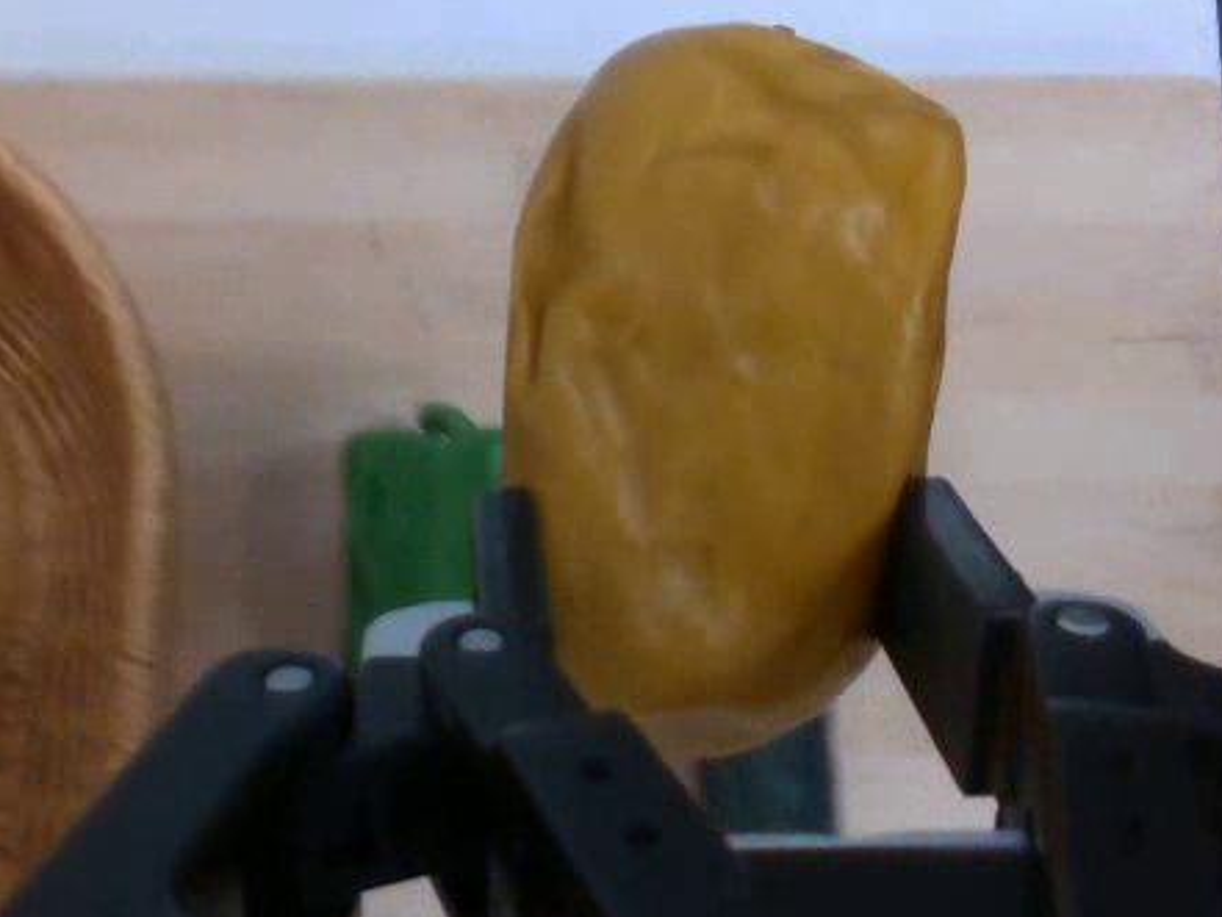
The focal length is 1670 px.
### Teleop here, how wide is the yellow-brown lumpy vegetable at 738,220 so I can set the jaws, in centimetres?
4.9 centimetres

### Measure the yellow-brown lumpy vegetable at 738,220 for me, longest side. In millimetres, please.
It's about 85 millimetres long.

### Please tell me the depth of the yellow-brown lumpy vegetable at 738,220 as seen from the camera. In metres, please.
Approximately 0.187 metres.

